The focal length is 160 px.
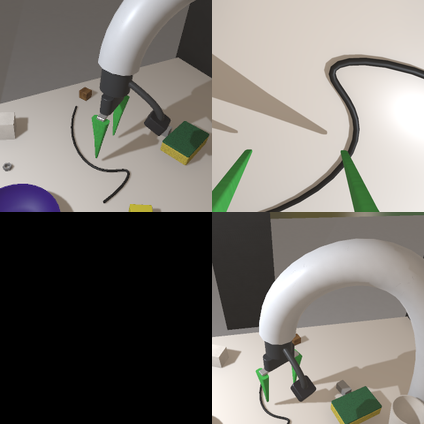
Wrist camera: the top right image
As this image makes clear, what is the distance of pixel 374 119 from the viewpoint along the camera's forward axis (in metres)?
0.157

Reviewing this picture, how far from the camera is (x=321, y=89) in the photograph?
142 millimetres

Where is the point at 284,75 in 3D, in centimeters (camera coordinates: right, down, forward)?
(-2.8, -2.6, 13.5)

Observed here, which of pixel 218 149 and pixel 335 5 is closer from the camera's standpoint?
pixel 335 5

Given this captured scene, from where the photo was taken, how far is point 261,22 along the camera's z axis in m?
0.118

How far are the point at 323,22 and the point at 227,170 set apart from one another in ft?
0.598

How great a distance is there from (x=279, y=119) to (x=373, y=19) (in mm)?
115

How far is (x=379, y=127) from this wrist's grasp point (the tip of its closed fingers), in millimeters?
85

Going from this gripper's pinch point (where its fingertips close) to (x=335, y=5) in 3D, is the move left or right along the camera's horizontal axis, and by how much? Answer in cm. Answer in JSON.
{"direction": "right", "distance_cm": 3.3}

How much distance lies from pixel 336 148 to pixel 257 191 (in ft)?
0.375

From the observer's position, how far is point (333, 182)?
0.191 metres

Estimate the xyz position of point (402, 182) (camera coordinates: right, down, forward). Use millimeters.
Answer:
(101, 91, 195)

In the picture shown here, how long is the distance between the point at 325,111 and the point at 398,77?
7.0 centimetres

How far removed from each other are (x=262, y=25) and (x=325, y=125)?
0.102 meters

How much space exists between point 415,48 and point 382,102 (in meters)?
0.051

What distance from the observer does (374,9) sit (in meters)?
0.118

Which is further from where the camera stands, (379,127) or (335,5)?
(379,127)

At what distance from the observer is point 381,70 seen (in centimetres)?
13.7

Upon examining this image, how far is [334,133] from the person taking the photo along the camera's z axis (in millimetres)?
162

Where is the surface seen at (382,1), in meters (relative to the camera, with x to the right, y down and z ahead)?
(0.046, -0.075, 0.117)

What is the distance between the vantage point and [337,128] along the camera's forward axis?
15.9 centimetres

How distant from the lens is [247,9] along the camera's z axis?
114 millimetres

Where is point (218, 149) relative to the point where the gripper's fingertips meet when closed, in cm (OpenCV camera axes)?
(-8.5, 0.4, 1.8)
